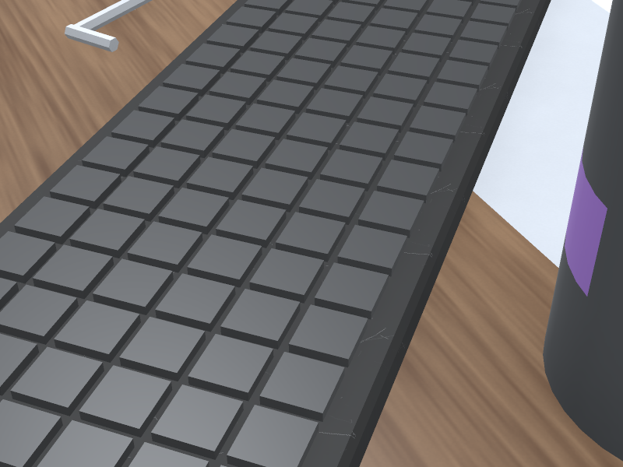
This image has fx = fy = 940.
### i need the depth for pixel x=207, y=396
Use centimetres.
22.5cm.

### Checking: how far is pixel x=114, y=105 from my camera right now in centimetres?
37.1cm.

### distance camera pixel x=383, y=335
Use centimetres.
24.6cm.

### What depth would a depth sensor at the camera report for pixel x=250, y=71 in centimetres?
35.8cm.

